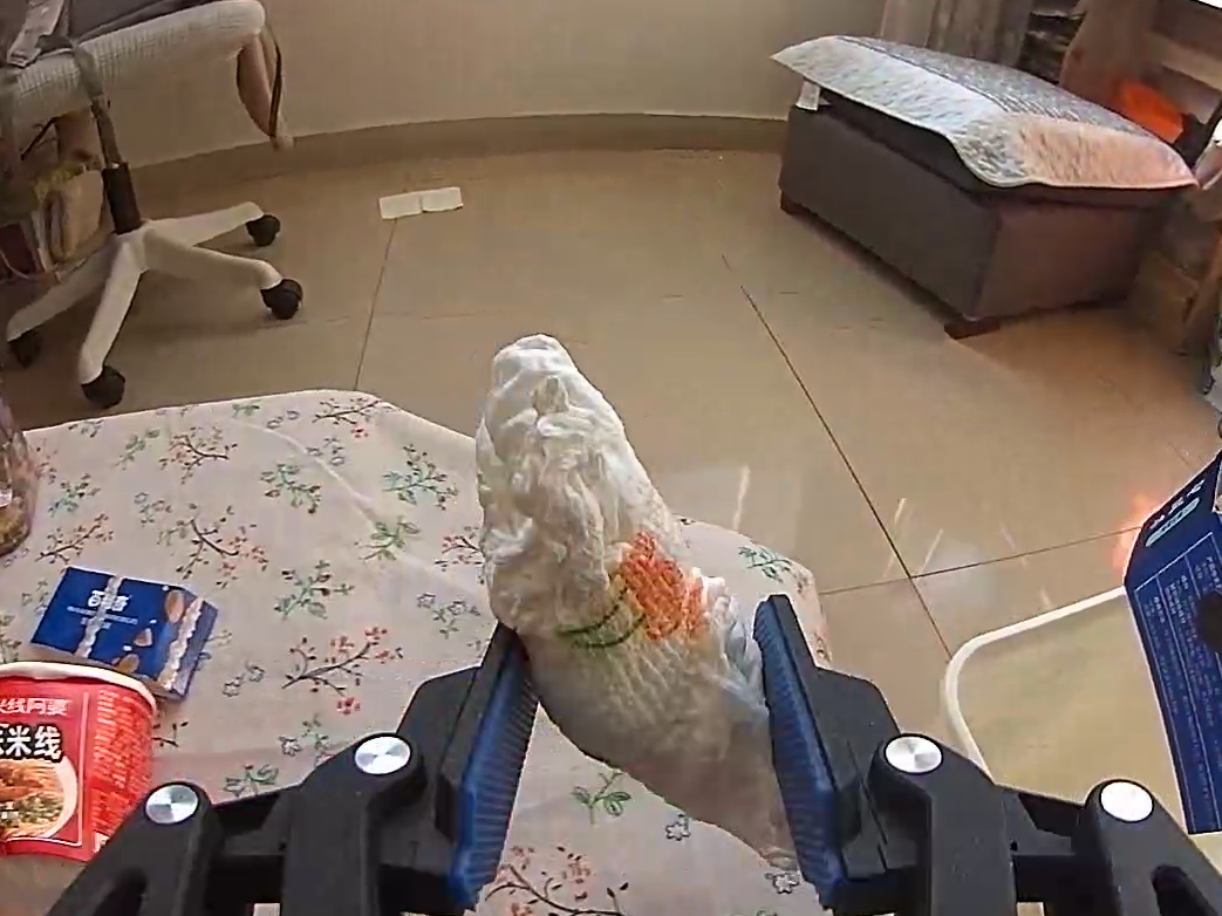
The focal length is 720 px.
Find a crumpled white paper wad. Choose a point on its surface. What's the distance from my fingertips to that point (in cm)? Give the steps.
Where the fingertips would meet: at (648, 631), depth ≈ 13.1 cm
Crumpled white paper wad: at (599, 592), depth ≈ 10.3 cm
Forward = object depth − fingertip depth = 10.3 − 13.1 = -2.8 cm
Right of the fingertips ≈ -0.7 cm
Down from the fingertips ≈ -1.3 cm
Distance = √(forward² + right² + down²) = √((-2.8)² + (-0.7)² + (-1.3)²) = 3.2 cm
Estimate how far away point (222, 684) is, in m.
0.29
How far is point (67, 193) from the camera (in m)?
1.12
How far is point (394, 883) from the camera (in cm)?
6.2
